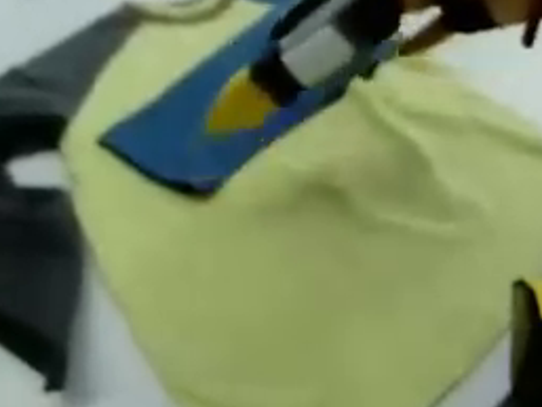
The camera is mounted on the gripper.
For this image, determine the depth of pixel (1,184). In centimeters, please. 24.1 centimeters
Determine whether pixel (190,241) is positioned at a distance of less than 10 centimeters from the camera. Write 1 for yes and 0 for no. 0
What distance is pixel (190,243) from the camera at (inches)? 9.9 inches
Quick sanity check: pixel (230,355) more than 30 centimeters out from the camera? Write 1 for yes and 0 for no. 0
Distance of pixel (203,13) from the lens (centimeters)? 41.3 centimeters
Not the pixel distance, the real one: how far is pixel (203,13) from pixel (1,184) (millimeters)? 270 millimeters
